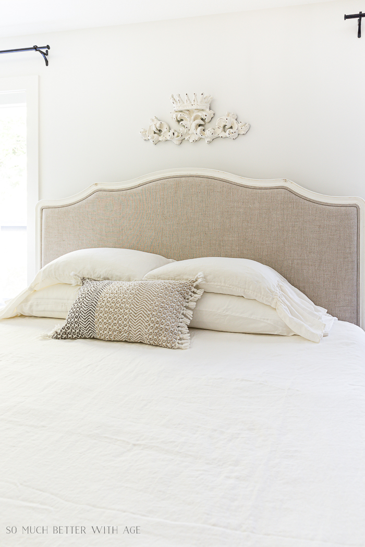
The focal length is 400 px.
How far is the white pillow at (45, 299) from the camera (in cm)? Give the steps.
Edge pixels: (17, 310), (80, 287)
Actual size ≈ 33.1 cm
Size in the image = √((80 − 17)² + (310 − 287)²) = 67 px
Distance = focal length × actual size ÷ size in the image = 400 × 33.1 ÷ 67 = 197.6 cm
